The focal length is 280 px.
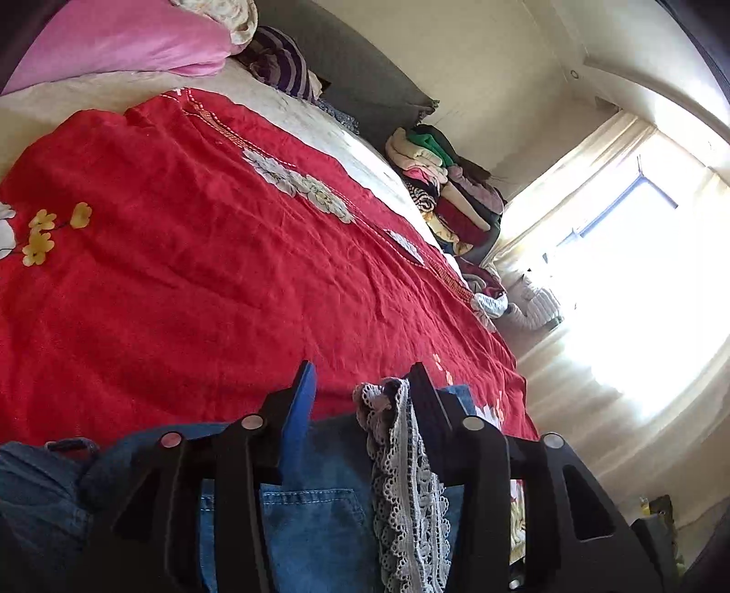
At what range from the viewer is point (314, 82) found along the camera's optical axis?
130.5 cm

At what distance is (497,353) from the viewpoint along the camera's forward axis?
0.547 metres

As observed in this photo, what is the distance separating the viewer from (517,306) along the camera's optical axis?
1.717 m

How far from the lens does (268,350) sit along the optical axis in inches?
6.74

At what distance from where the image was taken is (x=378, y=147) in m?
1.828

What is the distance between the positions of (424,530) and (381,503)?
1.63 inches

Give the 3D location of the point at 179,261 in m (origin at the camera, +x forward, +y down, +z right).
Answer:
(0.154, -0.026, -0.120)

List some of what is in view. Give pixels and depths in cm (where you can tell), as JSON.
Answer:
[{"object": "pink pillow", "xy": [122, 41]}, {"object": "lace strip", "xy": [397, 456]}, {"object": "denim pants", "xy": [315, 524], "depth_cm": 10.1}, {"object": "bright window", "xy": [639, 283]}, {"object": "striped cushion", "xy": [283, 59]}]

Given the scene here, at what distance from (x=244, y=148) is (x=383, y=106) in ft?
5.838

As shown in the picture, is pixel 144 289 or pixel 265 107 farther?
pixel 265 107

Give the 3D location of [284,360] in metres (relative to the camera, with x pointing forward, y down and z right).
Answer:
(0.176, 0.040, -0.051)

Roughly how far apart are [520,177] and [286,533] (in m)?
2.654

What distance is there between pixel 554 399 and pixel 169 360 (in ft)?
5.910

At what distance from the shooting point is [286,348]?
18.4 cm

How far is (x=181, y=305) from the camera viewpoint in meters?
0.141

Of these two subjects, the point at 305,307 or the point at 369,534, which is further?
the point at 305,307

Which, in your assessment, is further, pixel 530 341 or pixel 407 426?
pixel 530 341

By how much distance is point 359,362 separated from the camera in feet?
0.761
